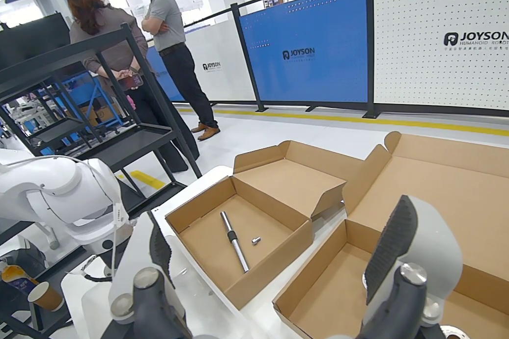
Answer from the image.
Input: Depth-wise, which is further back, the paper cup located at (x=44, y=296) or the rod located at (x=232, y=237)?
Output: The paper cup
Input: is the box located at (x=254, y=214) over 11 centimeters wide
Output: Yes
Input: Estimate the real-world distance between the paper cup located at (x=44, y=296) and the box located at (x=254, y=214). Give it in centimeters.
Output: Around 66.9 centimeters
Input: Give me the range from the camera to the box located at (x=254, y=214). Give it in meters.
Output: Around 0.603 meters
